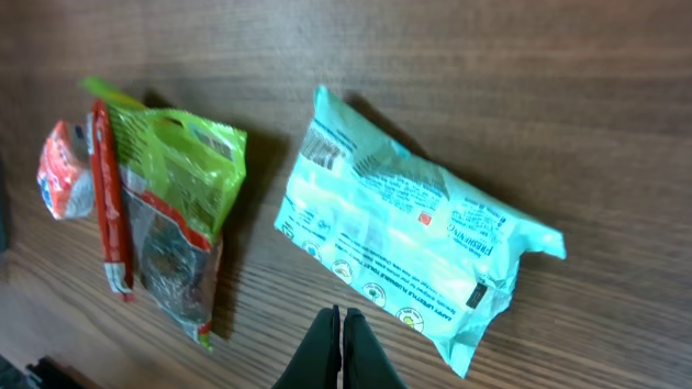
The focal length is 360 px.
The estimated depth of the surface at column 268, row 336 from the camera is 9.8 in.
In this image, the depth of the surface at column 352, row 228 is roughly 6.5 in.
The surface at column 151, row 193 sits 10.0 in from the camera.
